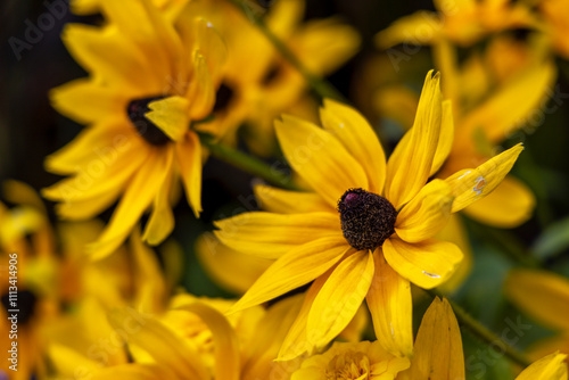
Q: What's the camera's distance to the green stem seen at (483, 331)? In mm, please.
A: Roughly 285mm from the viewpoint.
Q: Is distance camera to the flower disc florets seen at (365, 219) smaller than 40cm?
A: Yep.
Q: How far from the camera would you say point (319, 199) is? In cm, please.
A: Roughly 30.7cm from the viewpoint.
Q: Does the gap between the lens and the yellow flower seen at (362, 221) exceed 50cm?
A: Nope.
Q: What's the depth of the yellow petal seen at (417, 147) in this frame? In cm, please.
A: Depth: 27.8cm.
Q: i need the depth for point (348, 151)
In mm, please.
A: It's roughly 303mm from the lens.
